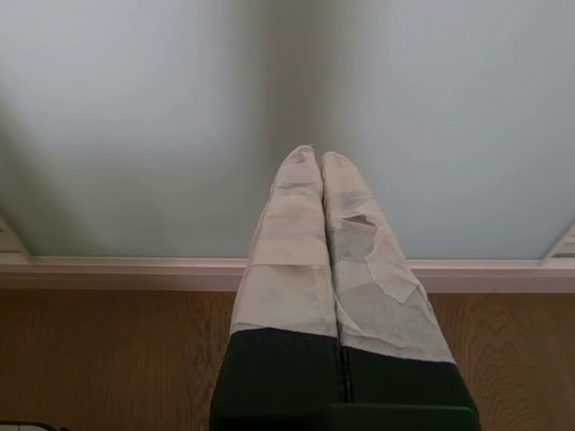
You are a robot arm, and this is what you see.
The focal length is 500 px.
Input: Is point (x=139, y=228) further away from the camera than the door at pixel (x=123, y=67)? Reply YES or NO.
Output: YES
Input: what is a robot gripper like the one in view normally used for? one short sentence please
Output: it's used for grabbing and holding things.
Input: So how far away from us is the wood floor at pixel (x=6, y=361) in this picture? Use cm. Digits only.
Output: 74.3
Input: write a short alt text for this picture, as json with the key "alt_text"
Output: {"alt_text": "a two-fingered gripper with tape-wrapped tips in front of a pale frosted panel with a light frame, above a brown wood surface"}
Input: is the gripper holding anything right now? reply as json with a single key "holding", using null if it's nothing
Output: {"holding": null}
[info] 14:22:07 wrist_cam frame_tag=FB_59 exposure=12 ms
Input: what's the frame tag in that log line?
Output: FB_59
